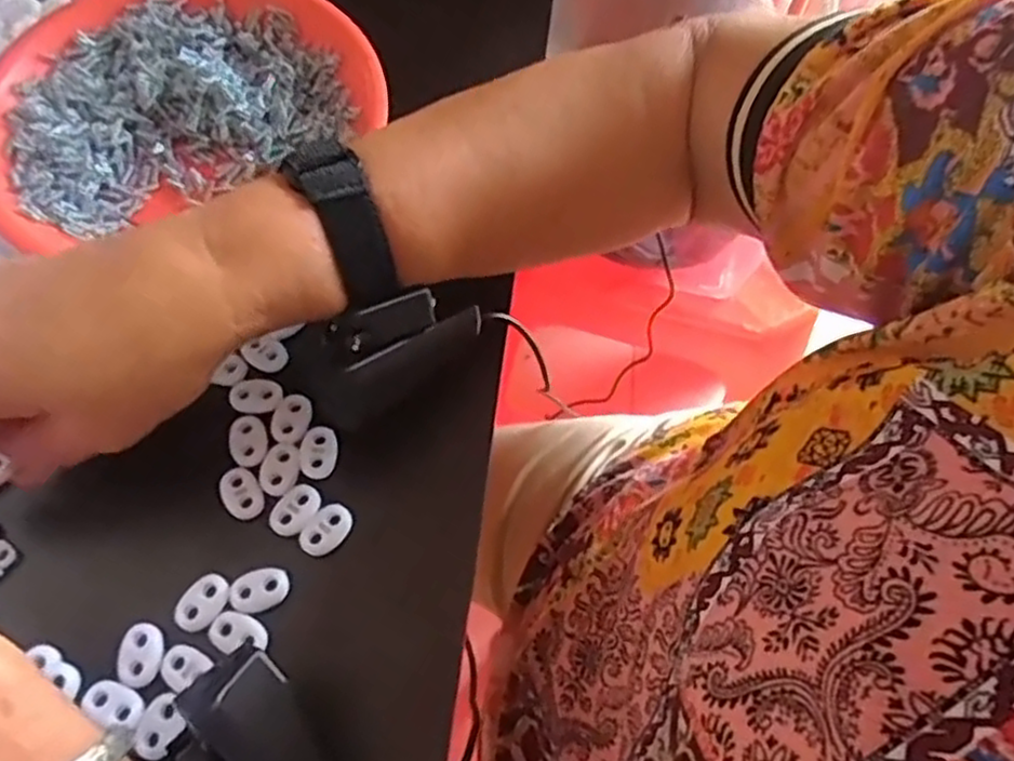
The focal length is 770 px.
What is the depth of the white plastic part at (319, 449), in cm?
32.9
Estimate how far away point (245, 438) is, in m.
0.328
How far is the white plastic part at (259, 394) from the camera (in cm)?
34.0
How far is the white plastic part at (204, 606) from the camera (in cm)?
30.2
